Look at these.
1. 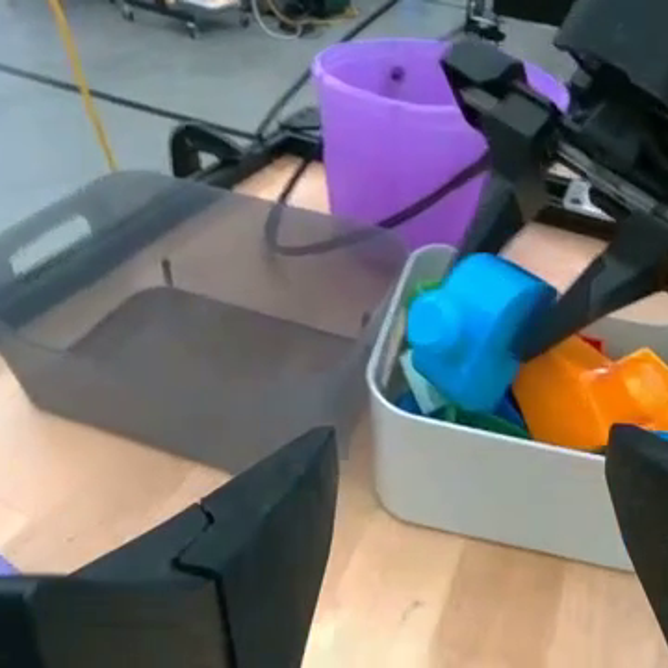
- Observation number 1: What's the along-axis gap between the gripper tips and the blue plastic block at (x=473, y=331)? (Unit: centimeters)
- 14.7 cm
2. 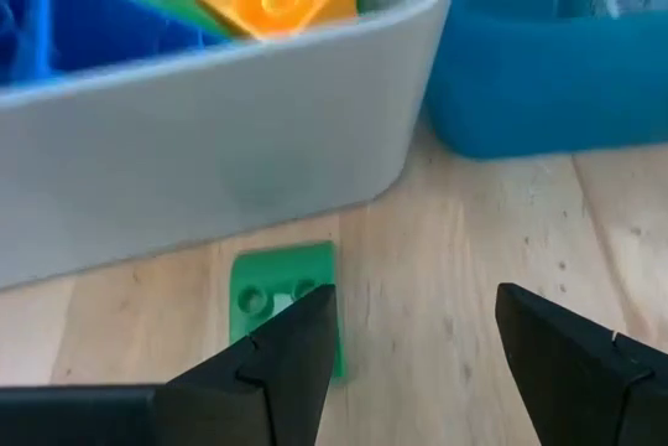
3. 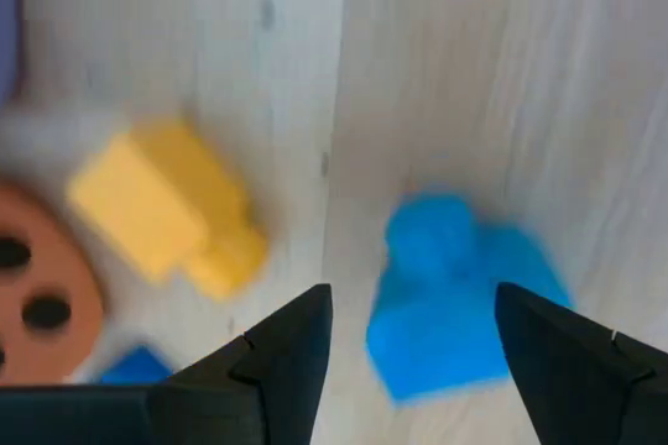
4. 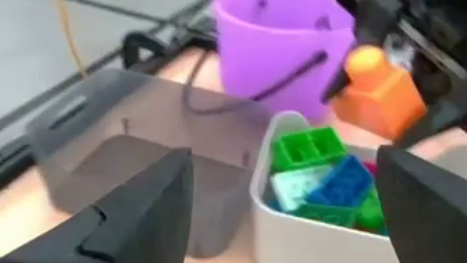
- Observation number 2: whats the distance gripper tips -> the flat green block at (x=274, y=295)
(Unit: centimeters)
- 4.4 cm
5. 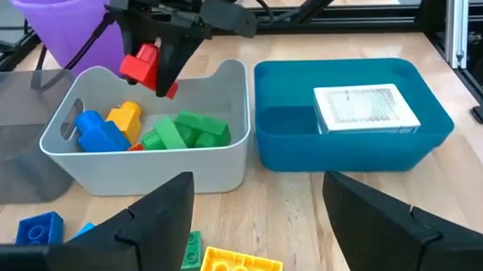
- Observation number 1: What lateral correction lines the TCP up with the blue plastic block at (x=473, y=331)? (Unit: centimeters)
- 1.5 cm to the right
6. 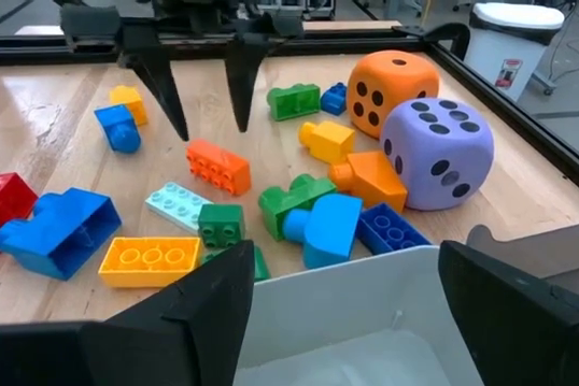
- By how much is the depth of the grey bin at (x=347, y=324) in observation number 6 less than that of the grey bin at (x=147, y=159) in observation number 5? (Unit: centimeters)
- 3.6 cm
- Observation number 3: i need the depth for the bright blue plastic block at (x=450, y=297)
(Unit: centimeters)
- 10.8 cm
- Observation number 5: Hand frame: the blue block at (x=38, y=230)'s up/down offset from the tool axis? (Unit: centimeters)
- 12.6 cm down
